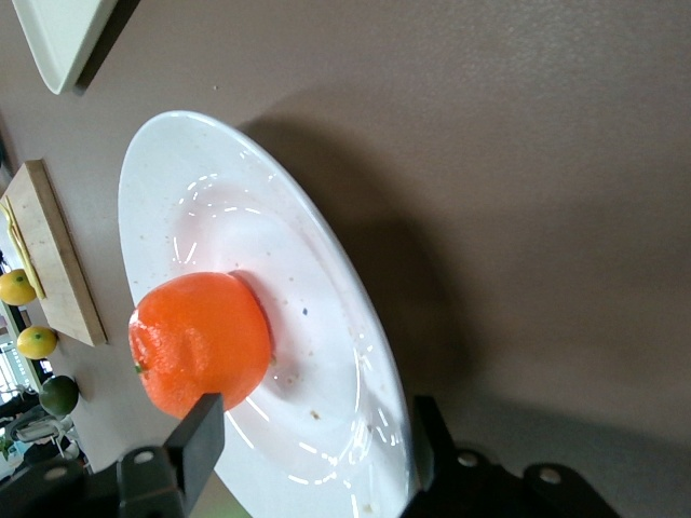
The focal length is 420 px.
- range to the spot at [398, 500]: 15.5 cm
- est. distance the plate at [325, 292] to the spot at [398, 500]: 8.5 cm
- the plate at [325, 292] distance to camera: 18.0 cm
- the spot at [483, 308]-to-spot at [207, 53] depth gap: 6.4 cm
- range to the spot at [197, 295]: 19.9 cm
- the spot at [639, 286] z-depth: 10.4 cm
- the spot at [152, 54] z-depth: 23.8 cm
- depth of the spot at [427, 73]: 12.6 cm
